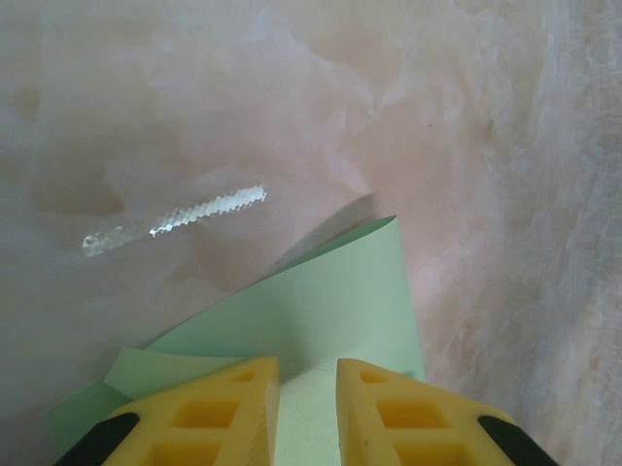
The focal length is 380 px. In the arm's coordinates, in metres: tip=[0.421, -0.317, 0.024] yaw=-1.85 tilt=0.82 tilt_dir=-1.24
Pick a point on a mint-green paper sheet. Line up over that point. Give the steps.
Mint-green paper sheet: at (342, 303)
Spot straight below the gripper: (291, 368)
Error right in the image ≈ 0.016 m
Error up in the image ≈ 0.015 m
Image right, in the arm's axes = (cos(yaw), sin(yaw)) = (cos(-1.85), sin(-1.85)) = (-0.276, -0.961)
Image up, in the arm's axes = (-sin(yaw), cos(yaw)) = (0.961, -0.276)
Move = error right × image right + error up × image up = 0.016 × (-0.276, -0.961) + 0.015 × (0.961, -0.276) = (0.010, -0.020) m
Target = tip + move = (0.421, -0.317) + (0.010, -0.020) = (0.431, -0.337) m
Length of the move = √(0.010² + (-0.020)²) = 0.022 m
Lined up to begin with (within 0.02 m)? 0.022 ≥ 0.02, so no
